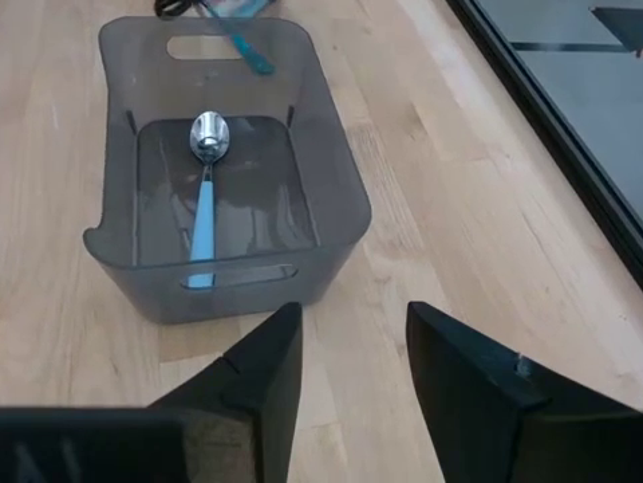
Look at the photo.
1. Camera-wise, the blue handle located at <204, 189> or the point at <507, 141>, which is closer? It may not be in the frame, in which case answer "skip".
the blue handle located at <204, 189>
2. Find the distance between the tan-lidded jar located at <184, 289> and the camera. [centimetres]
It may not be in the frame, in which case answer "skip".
skip
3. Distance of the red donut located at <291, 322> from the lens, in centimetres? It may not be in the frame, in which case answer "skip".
skip
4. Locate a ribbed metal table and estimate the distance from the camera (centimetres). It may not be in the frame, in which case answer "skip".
skip
